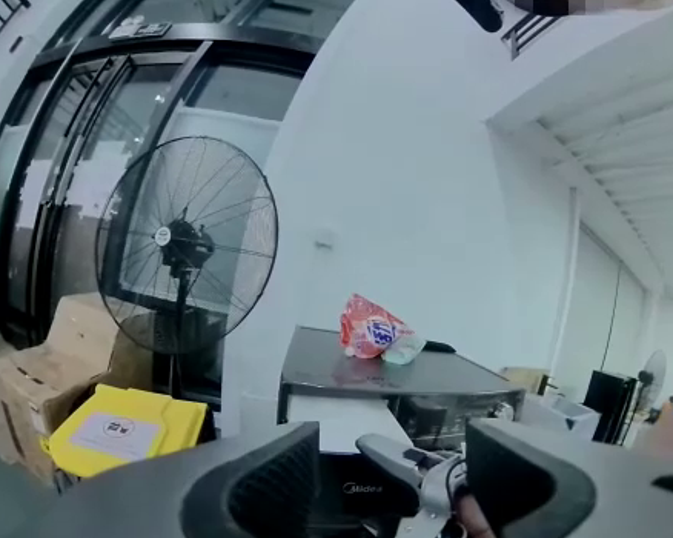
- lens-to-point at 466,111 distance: 1.3 metres
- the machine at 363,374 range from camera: 0.4 metres
